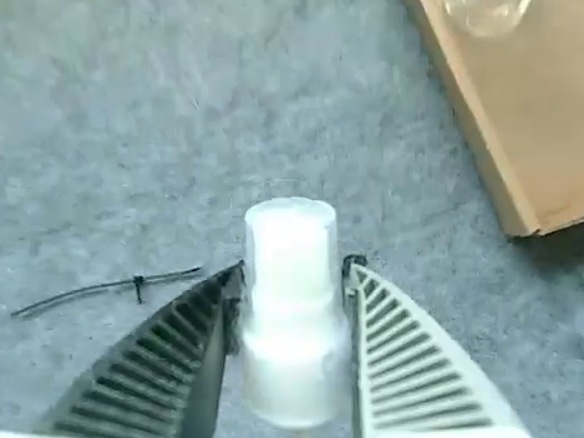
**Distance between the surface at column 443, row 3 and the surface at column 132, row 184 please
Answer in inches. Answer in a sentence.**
distance from the surface at column 443, row 3 to the surface at column 132, row 184 is roughly 6.6 inches

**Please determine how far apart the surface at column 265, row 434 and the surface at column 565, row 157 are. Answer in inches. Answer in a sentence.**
In the real scene, the surface at column 265, row 434 and the surface at column 565, row 157 are separated by 7.3 inches, point to point.

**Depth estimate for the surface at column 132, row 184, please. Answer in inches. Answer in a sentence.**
The image puts the surface at column 132, row 184 at a depth of 11.0 inches.

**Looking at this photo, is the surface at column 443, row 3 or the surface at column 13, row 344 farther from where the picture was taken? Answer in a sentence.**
Between the surface at column 443, row 3 and the surface at column 13, row 344, the greater distance from the camera belongs to the surface at column 13, row 344.

